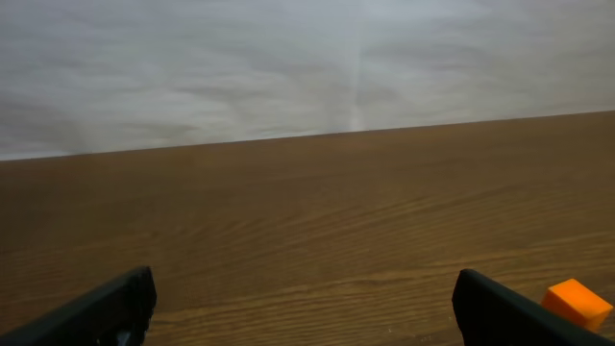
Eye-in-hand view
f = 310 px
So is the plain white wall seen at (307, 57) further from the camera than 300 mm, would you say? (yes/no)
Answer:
yes
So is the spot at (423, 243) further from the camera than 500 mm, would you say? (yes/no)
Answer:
no
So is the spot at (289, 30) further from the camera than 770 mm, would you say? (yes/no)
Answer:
no
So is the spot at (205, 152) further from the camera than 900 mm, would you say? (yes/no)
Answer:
no
